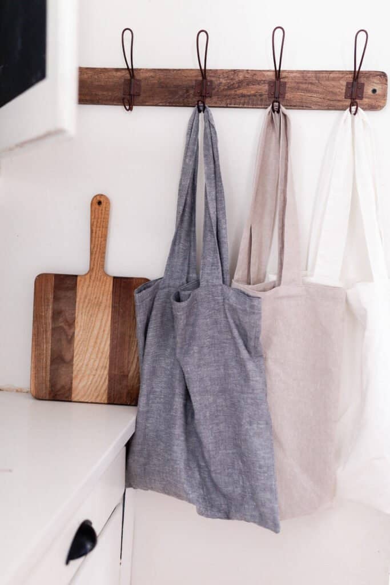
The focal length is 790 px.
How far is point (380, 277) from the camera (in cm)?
126.5
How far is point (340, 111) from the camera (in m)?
1.32
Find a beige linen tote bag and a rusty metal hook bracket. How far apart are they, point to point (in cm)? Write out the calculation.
Beige linen tote bag: at (292, 333), depth ≈ 127.5 cm
Rusty metal hook bracket: at (277, 83), depth ≈ 131.6 cm
Gap in the image plane ≈ 41.4 cm
Depth gap = 131.6 - 127.5 = 4.1 cm
Distance = sqrt(gap in the image plane^2 + depth gap^2) = sqrt(41.4^2 + 4.1^2) = 41.6 cm
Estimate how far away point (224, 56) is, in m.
1.34
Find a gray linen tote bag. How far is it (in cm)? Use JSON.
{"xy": [225, 371], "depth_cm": 125.9}
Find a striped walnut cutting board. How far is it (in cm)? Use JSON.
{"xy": [85, 330], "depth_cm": 136.4}
